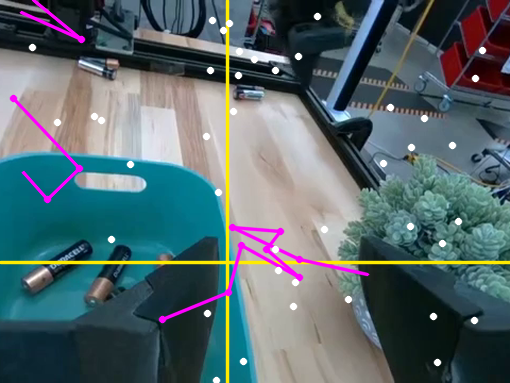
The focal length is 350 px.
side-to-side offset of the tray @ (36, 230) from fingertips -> From here, 16.6 cm left.
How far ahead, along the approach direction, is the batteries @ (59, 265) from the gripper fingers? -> Around 10.8 cm to go.
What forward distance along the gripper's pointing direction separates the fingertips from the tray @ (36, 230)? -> 12.2 cm along the approach axis.
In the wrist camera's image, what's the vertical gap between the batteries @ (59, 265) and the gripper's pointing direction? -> A correction of 7.5 cm down.
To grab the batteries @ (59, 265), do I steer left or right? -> Left!
